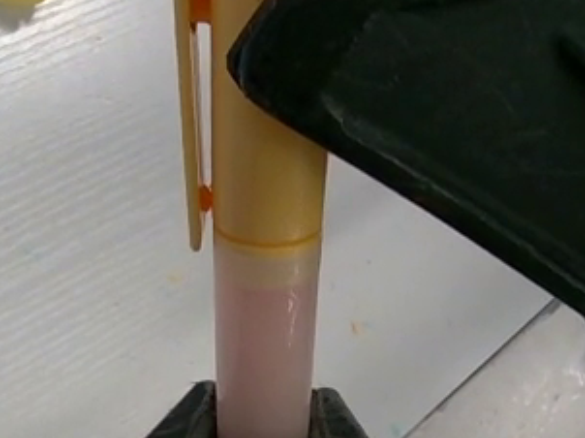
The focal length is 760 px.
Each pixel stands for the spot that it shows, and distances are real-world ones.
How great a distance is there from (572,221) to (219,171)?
4.3cm

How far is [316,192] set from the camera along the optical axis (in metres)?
0.095

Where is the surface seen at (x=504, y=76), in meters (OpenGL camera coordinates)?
(0.023, 0.015, -0.084)

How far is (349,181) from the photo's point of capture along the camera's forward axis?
416 millimetres

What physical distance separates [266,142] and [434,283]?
0.366 m

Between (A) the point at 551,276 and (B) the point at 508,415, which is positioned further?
(B) the point at 508,415

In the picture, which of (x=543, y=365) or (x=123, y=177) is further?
(x=543, y=365)

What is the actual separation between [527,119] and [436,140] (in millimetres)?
11

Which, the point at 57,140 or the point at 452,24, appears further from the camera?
the point at 57,140

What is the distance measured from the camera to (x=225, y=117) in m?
0.088

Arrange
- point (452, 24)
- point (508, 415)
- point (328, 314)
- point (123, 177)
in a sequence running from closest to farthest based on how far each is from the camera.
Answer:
point (452, 24) → point (123, 177) → point (328, 314) → point (508, 415)

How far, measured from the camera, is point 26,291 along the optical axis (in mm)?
309

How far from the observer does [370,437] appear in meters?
0.398

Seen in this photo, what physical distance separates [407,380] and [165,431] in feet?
1.071

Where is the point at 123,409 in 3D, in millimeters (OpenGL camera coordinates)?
(-74, -83, -323)

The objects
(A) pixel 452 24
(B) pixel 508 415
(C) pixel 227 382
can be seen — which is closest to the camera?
(A) pixel 452 24

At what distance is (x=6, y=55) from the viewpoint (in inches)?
12.68

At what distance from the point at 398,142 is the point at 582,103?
21 mm

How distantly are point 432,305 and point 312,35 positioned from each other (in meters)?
0.374

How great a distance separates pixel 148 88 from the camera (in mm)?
357

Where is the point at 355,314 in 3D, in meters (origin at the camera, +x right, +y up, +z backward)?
(0.034, -0.052, -0.404)

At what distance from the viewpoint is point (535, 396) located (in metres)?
0.477

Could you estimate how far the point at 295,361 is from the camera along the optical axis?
10.4 centimetres
